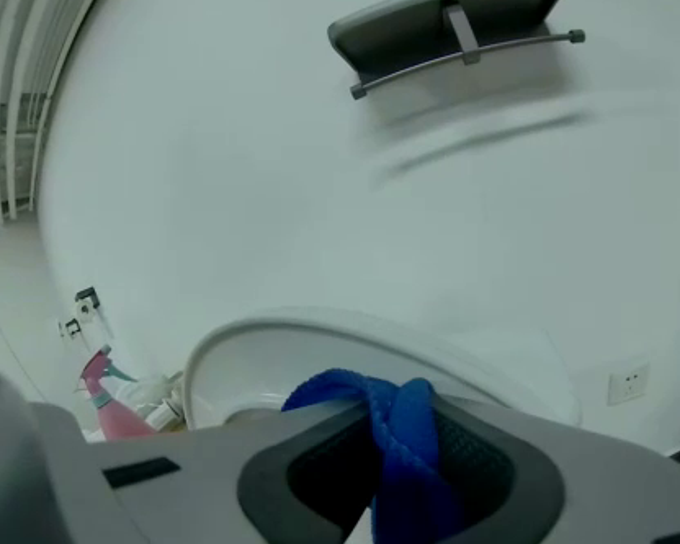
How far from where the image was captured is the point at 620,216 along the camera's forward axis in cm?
19.8

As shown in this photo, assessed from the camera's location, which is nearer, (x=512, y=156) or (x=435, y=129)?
(x=512, y=156)

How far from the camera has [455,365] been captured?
93 mm

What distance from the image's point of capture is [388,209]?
350mm

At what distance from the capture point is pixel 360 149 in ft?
1.13

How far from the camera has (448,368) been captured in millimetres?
92

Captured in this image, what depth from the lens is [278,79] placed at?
0.37 m

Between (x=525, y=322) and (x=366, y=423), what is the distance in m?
0.35

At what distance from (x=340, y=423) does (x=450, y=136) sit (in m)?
0.35

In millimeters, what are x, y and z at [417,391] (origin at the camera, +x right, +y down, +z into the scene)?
(30, 50, 92)

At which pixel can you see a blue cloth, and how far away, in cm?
(399, 430), 7.8 cm

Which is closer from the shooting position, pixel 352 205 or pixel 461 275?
pixel 461 275

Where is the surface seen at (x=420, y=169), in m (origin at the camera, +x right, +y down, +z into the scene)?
(0.107, -0.145, 0.315)

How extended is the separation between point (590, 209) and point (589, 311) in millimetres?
159

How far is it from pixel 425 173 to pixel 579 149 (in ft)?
0.73

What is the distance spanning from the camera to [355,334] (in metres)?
0.11

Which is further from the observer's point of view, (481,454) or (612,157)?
(612,157)

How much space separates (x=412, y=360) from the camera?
0.10 m
